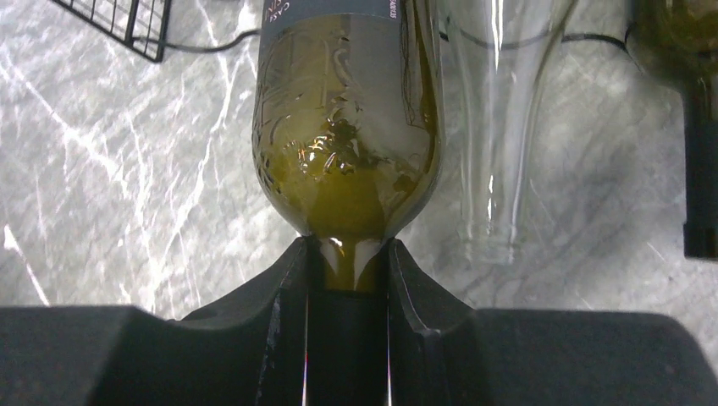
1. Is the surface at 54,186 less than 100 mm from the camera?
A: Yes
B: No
B
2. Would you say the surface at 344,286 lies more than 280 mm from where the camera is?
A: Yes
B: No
B
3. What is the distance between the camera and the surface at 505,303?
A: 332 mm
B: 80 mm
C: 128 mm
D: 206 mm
D
